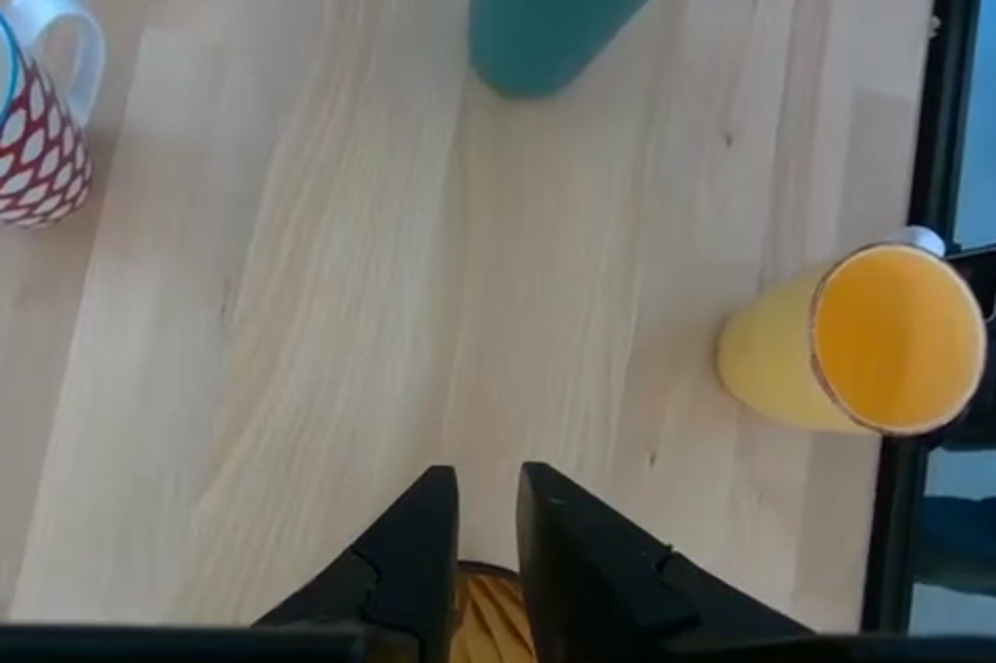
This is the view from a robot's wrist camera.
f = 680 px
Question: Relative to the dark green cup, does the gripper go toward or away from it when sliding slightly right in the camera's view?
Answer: toward

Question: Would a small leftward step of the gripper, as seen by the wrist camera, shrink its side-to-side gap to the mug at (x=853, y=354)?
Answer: no

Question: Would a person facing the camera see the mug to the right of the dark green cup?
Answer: no

